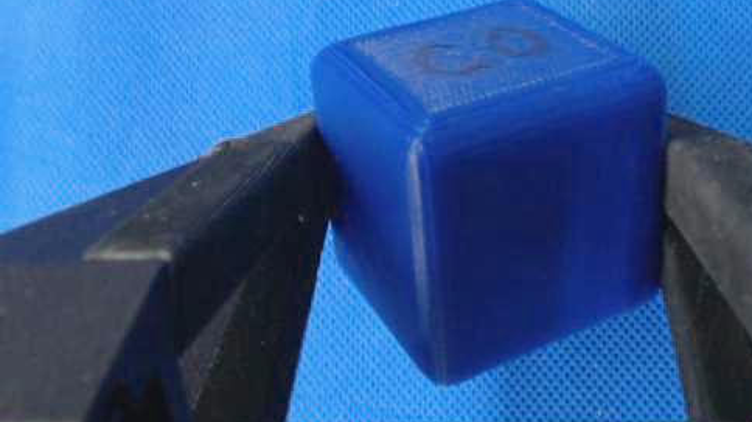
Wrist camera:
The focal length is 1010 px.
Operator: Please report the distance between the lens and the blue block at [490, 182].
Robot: It's 11.8 centimeters away.
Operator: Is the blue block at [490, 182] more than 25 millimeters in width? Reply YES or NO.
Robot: YES.
